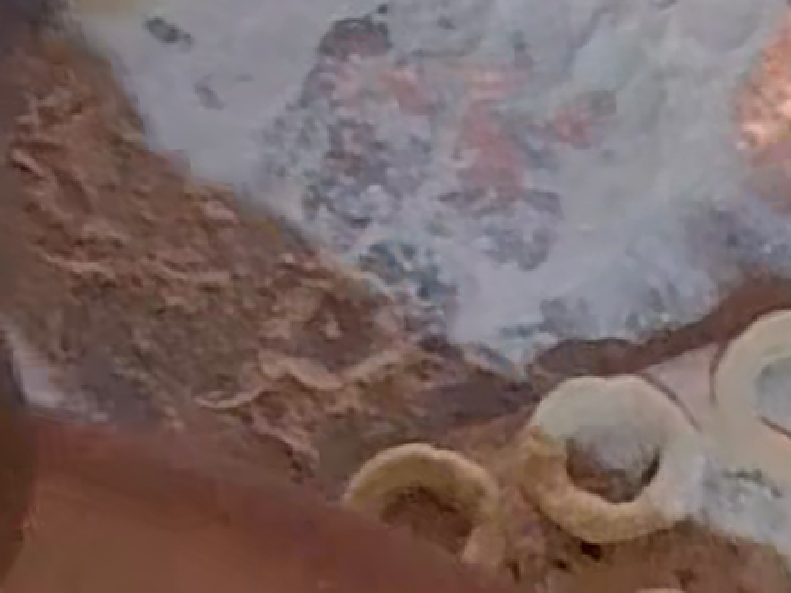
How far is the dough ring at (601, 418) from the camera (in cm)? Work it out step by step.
Opposite edges: (520, 458), (704, 460)
Real size ≈ 6.7 cm
Size in the image = √((704 − 520)² + (460 − 458)²) = 184 px
Focal length ≈ 1420 px
Distance = focal length × real size ÷ size in the image = 1420 × 6.7 ÷ 184 = 51.7 cm
